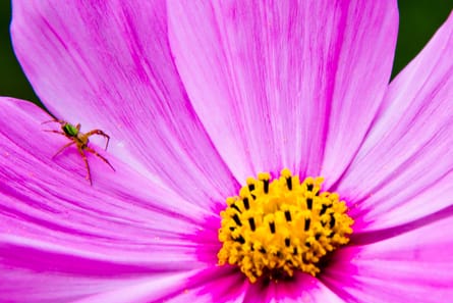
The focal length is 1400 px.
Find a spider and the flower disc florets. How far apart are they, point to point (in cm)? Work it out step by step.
Spider: pixel (80, 143), depth: about 15.4 cm
Flower disc florets: pixel (282, 226), depth: about 15.3 cm
Offset across the image: about 2.4 cm
Depth offset = 15.4 - 15.3 = 0.1 cm
Distance = sqrt(offset across the image^2 + depth offset^2) = sqrt(2.4^2 + 0.1^2) = 2.4 cm
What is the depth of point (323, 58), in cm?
15.8
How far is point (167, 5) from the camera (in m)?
0.157
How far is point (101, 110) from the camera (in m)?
0.160
